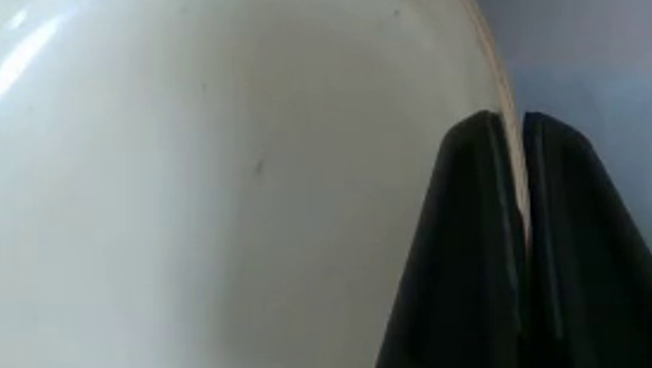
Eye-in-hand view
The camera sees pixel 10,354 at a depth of 17.2 centimeters.
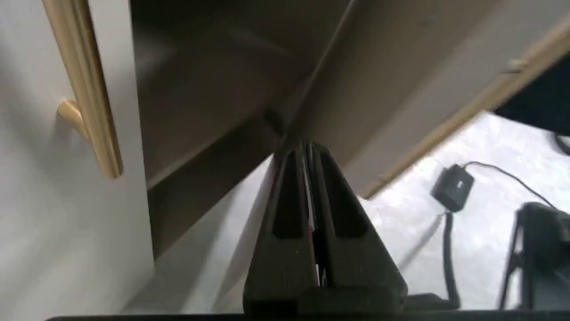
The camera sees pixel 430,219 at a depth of 96.8 centimeters.
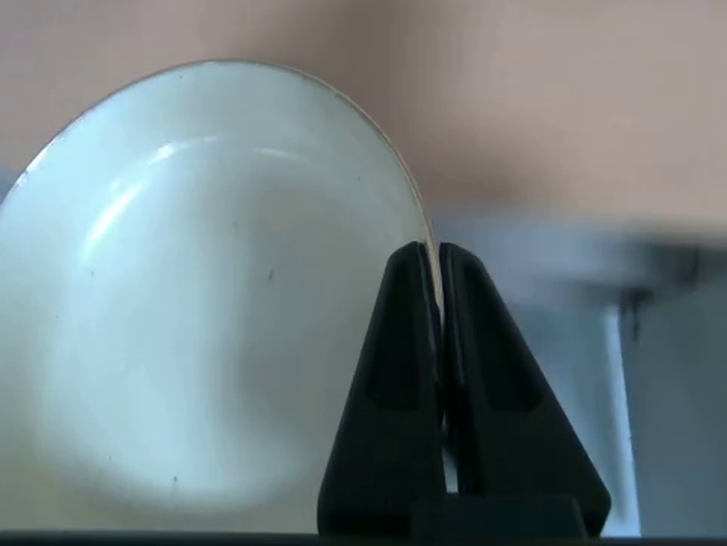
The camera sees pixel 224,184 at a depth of 16.2 centimeters.
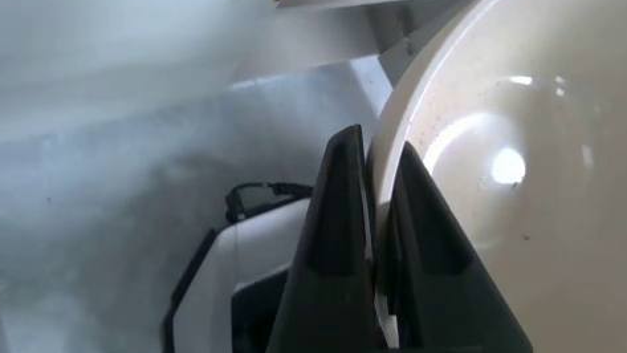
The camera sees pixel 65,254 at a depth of 76.3 centimeters.
